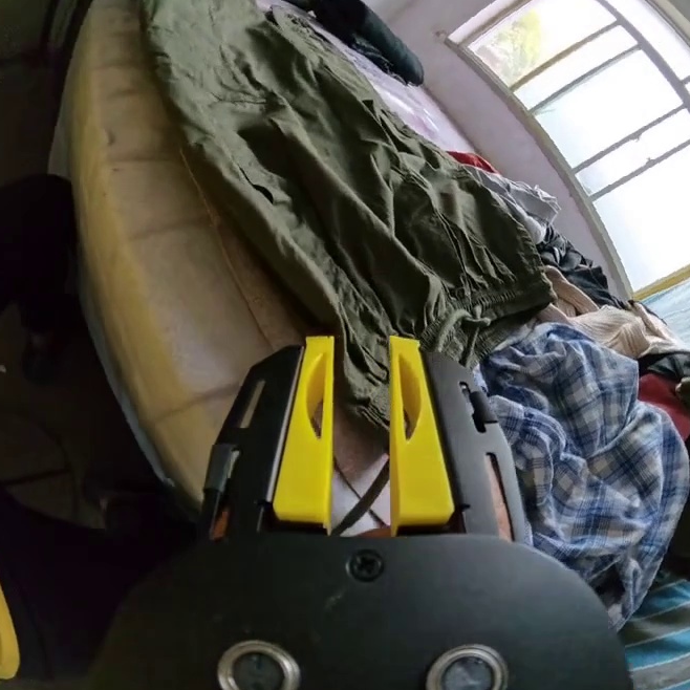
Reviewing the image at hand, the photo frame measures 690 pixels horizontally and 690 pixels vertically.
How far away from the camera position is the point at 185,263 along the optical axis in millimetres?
164

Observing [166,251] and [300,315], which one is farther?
[300,315]

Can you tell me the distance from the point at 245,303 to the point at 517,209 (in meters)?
0.639

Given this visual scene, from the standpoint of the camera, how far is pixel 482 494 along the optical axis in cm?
6.1

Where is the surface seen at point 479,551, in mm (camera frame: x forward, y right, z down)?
(45, 25, 39)

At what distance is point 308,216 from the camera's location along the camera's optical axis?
21.8 centimetres

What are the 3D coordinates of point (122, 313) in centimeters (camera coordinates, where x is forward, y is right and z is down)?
(14.5, -13.2, -1.8)

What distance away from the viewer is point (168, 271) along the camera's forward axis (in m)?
0.157

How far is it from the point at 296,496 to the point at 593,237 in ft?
7.966

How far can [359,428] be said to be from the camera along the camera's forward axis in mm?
198

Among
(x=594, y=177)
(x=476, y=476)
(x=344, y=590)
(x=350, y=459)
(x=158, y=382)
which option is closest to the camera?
(x=344, y=590)

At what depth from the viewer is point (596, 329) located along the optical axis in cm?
49.7

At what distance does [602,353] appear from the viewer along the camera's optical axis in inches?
12.67

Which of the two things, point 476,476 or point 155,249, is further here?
point 155,249

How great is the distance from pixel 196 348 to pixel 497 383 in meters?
0.342

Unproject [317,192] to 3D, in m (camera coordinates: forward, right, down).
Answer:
(0.217, -0.023, -0.121)

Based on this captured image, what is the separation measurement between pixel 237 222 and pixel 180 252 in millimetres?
49

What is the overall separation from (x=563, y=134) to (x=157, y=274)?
2.635 metres

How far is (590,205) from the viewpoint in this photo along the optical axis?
1.492 metres

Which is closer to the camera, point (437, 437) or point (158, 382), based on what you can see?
point (437, 437)

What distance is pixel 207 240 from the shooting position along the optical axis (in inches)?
6.91

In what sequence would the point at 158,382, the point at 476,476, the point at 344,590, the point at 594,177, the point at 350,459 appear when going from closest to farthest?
the point at 344,590 < the point at 476,476 < the point at 158,382 < the point at 350,459 < the point at 594,177

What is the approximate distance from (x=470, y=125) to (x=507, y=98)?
370 millimetres
